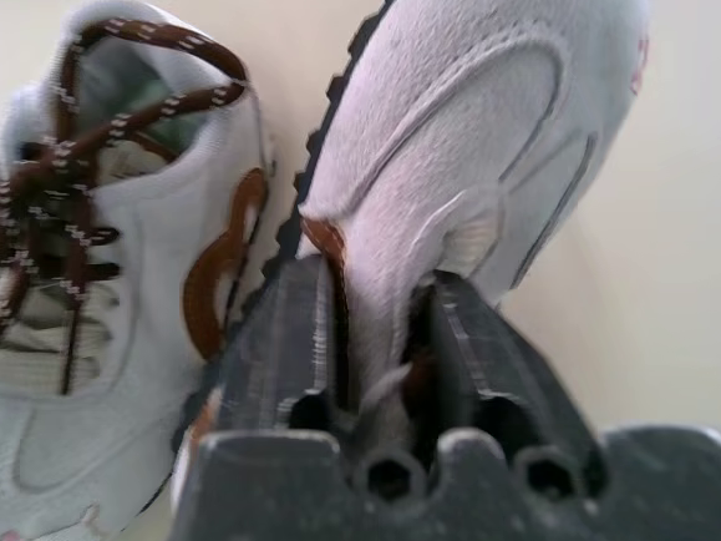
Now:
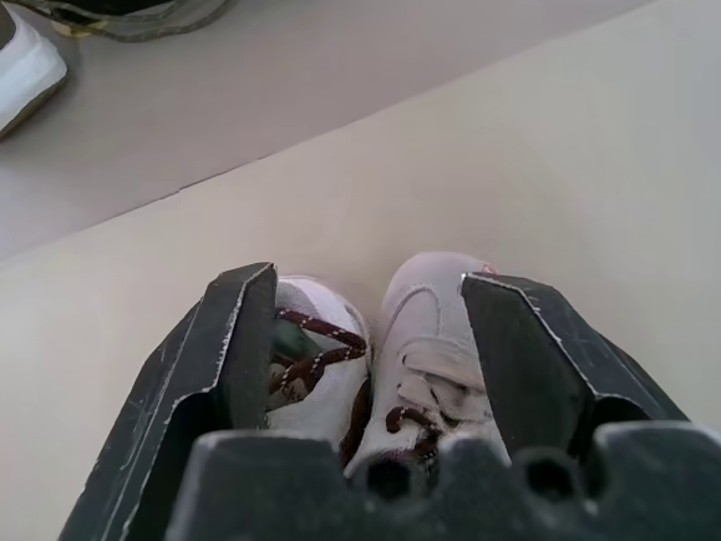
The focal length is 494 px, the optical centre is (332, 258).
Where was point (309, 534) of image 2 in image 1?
on the gripper
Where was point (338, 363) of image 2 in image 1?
[217, 112]
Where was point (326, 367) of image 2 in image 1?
[199, 116]
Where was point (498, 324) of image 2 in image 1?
on the gripper
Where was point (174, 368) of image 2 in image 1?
on the gripper
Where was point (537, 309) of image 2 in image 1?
on the gripper
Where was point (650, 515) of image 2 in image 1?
on the gripper
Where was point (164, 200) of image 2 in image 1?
out of view
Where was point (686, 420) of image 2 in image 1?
on the gripper
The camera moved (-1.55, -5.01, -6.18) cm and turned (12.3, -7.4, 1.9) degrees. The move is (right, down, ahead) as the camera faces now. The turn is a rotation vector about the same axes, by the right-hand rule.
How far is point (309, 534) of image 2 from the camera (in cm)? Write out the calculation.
In image 1: it moves with the camera, so can't triangulate
Depth: about 4.9 cm
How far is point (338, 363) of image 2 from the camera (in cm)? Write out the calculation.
In image 1: (217, 112)
Lens distortion: small
Corrected for the turn = (217, 112) rotated by (-12.3, 7.4, -1.9) degrees = (283, 227)
Shift in y = 227 - 363 = -136 px
Pixels from centre = 227 - 258 = -31 px
Depth = (focal length * move down - pixels from centre * move ahead) / shift = (494 * (-5.01) - (-31) * (-6.18)) / (-136) = (-2474.94 - 191.58) / (-136) = -2666.52 / (-136) = 19.6 cm
